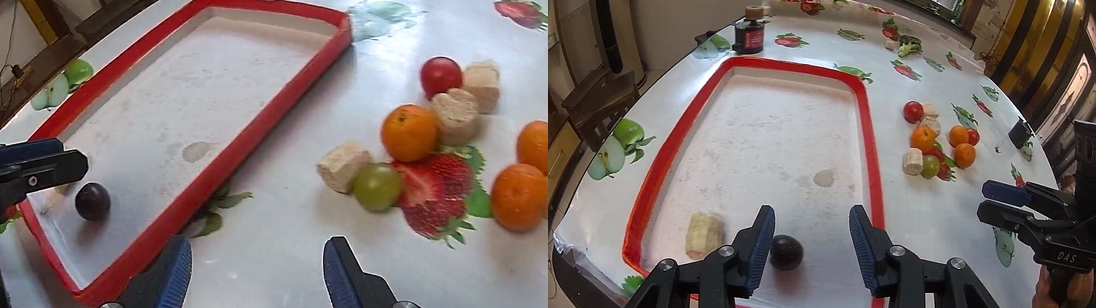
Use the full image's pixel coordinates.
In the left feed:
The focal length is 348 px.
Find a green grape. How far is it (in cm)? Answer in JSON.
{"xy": [378, 187], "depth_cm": 17.9}
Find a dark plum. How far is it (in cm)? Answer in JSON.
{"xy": [91, 202], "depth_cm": 22.9}
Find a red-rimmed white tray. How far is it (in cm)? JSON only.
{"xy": [292, 83], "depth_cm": 23.6}
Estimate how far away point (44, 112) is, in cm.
36.9
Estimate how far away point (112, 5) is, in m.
1.535
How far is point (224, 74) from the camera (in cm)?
31.2
